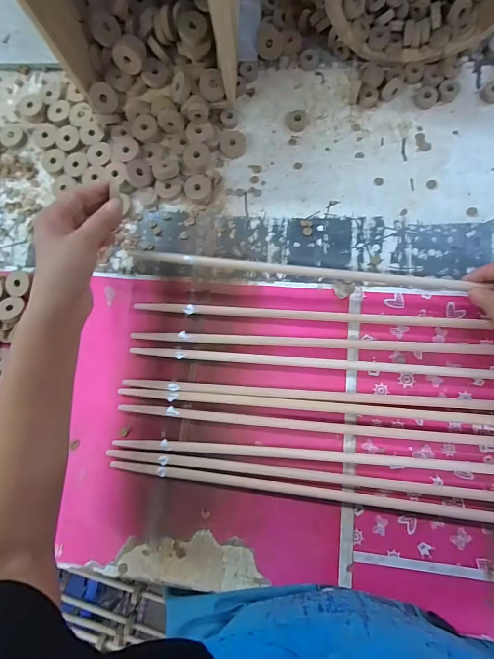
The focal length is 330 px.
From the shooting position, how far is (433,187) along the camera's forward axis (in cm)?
40.9

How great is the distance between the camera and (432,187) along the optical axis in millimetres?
410

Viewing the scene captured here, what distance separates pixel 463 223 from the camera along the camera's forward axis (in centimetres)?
39.8

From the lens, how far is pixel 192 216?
0.439 metres

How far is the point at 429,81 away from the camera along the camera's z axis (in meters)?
0.424

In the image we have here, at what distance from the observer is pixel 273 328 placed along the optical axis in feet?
1.346

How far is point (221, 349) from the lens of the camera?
407 mm

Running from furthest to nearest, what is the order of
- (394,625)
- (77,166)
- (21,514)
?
(77,166)
(21,514)
(394,625)

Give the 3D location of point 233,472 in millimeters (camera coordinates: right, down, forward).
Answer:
(-16, 165, 385)

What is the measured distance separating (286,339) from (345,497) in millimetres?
186

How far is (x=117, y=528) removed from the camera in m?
0.386

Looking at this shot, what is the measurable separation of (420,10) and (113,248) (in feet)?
1.591

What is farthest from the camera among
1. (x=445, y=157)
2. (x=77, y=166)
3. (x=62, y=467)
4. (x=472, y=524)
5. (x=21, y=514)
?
(x=77, y=166)

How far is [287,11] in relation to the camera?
44.7cm

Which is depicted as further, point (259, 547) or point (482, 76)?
point (482, 76)

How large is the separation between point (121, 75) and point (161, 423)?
45.0 centimetres

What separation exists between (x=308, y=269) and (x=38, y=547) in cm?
38.1

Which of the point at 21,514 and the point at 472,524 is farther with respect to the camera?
the point at 472,524

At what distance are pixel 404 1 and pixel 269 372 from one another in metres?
0.483

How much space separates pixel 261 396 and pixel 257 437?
1.85 inches

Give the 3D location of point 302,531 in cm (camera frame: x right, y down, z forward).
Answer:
(6.2, 22.4, 36.7)

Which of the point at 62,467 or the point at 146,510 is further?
the point at 146,510

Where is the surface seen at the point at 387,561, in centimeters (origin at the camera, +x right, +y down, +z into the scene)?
(15.0, 24.7, 35.4)
